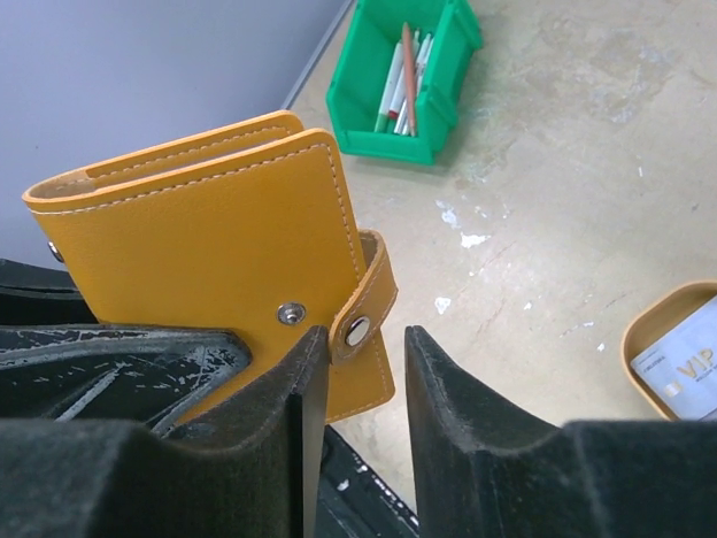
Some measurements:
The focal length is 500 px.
To drag the tan tray seen at x=675, y=307 away from the centre of the photo, which way should it be pulled, right or left?
A: left
B: right
-> B
If the wrist turned the camera away from the tan tray seen at x=675, y=307, would it be turning left or right?
A: right
B: left
-> B
